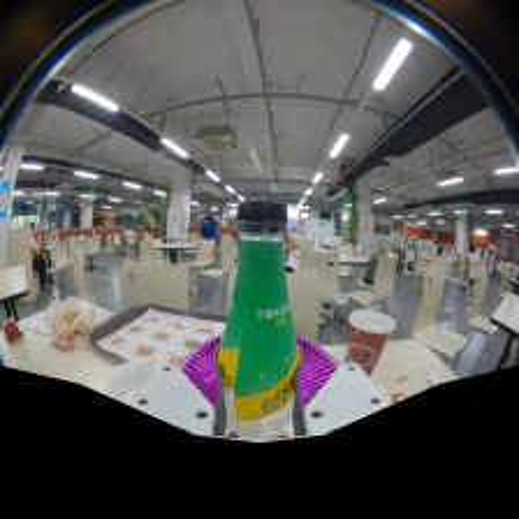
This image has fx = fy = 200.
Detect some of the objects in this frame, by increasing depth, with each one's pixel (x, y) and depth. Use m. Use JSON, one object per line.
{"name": "paper cup", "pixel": [369, 332], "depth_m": 0.271}
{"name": "beige chair", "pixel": [304, 288], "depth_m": 0.730}
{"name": "beige chair", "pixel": [142, 286], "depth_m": 0.735}
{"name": "beige chair", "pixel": [383, 288], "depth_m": 1.522}
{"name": "fluorescent ceiling light", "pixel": [339, 144], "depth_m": 3.207}
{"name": "fluorescent ceiling light", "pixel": [170, 144], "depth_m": 3.367}

